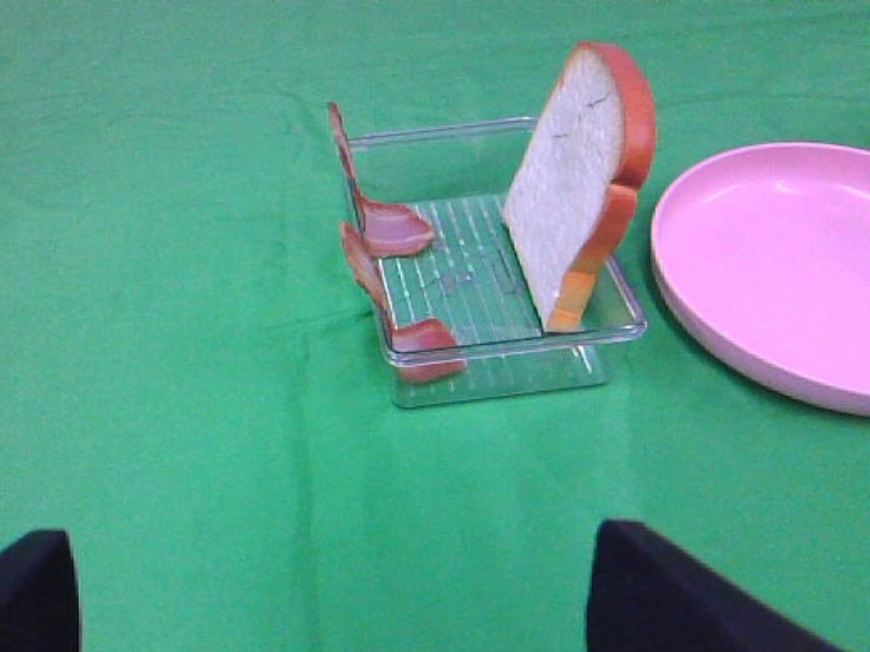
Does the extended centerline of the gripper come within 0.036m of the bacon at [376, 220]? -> Nope.
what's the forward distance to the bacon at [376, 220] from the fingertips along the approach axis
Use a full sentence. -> The approach-axis offset between the TCP and the bacon at [376, 220] is 43.7cm.
